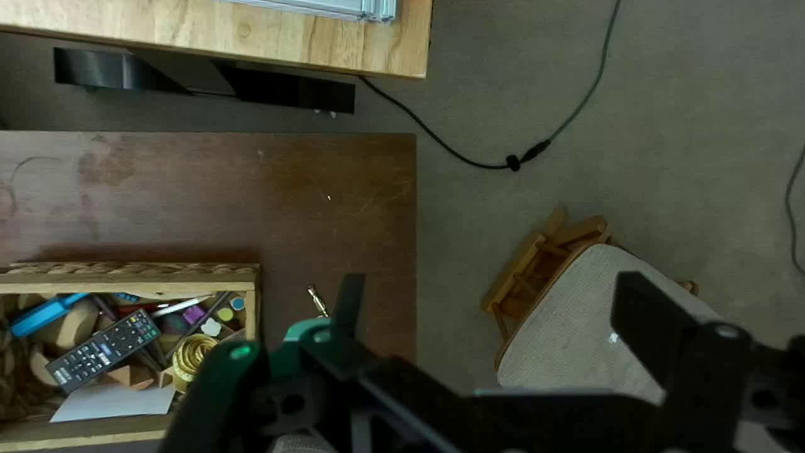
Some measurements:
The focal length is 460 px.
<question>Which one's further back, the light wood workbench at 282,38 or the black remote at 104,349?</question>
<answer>the black remote</answer>
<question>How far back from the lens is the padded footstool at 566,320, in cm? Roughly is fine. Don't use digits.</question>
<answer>one hundred three centimetres</answer>
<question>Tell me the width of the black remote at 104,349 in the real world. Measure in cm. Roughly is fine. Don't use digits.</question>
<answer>five centimetres</answer>
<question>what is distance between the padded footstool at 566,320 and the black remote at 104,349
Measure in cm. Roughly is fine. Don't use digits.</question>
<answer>eighty-seven centimetres</answer>
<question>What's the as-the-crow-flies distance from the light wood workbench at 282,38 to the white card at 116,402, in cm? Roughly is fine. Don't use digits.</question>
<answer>fifty-two centimetres</answer>
